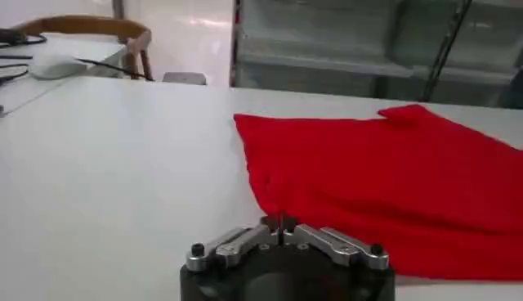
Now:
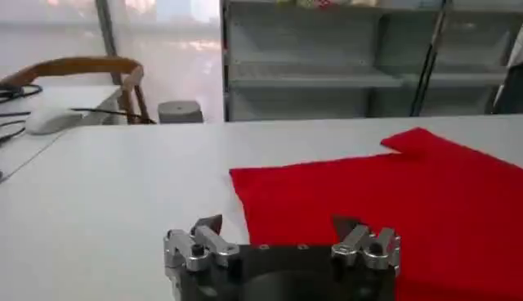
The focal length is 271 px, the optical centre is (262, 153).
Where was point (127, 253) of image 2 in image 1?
[126, 190]
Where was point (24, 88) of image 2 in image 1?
[27, 37]
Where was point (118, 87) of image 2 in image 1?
[125, 46]
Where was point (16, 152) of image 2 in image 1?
[18, 92]
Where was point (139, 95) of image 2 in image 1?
[144, 58]
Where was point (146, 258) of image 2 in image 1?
[144, 197]
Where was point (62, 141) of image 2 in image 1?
[65, 88]
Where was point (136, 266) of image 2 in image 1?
[133, 202]
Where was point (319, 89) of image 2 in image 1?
[327, 74]
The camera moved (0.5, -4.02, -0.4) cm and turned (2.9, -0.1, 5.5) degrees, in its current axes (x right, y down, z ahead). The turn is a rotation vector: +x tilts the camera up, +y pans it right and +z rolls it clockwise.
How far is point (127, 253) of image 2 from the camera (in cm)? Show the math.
Same point in image 1: (126, 190)
Lens distortion: small
Corrected for the turn = (126, 190) rotated by (-2.9, 0.1, -5.5) degrees = (130, 217)
Disparity in y = 217 − 253 = -36 px
Pixels from centre = 217 − 153 = 64 px
Depth = (focal length × move down − pixels from centre × move ahead) / disparity = (271 × (-4.02) − 64 × (-0.4)) / (-36) = (-1089.42 − (-25.6)) / (-36) = -1063.82 / (-36) = 29.6 cm
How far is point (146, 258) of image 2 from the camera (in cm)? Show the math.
Same point in image 1: (144, 197)
Lens distortion: small
Corrected for the turn = (144, 197) rotated by (-2.9, 0.1, -5.5) degrees = (149, 222)
Disparity in y = 222 − 258 = -36 px
Pixels from centre = 222 − 153 = 69 px
Depth = (focal length × move down − pixels from centre × move ahead) / disparity = (271 × (-4.02) − 69 × (-0.4)) / (-36) = (-1089.42 − (-27.6)) / (-36) = -1061.82 / (-36) = 29.5 cm
